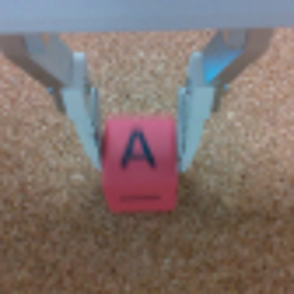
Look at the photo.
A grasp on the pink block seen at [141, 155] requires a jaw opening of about 3.5 centimetres.
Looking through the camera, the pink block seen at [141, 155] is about 17.6 centimetres away.
